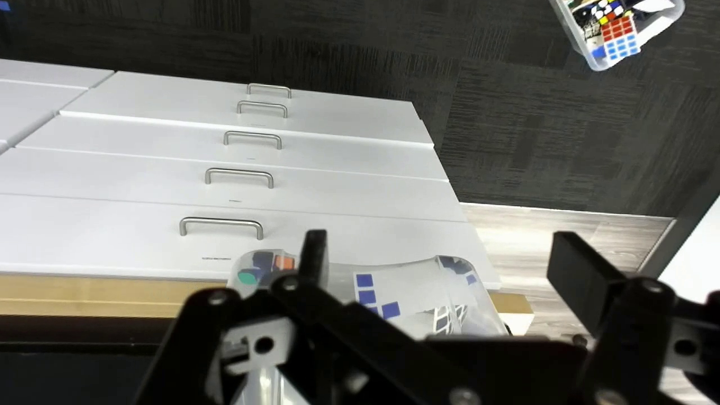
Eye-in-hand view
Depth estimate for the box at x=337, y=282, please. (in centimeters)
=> 39.7 centimeters
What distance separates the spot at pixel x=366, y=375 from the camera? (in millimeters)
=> 82 millimeters
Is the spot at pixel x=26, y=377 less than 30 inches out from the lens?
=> yes
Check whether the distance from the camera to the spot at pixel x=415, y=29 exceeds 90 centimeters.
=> yes
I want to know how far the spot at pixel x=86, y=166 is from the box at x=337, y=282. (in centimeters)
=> 53.8 centimeters
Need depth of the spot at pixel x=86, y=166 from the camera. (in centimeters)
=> 68.5 centimeters
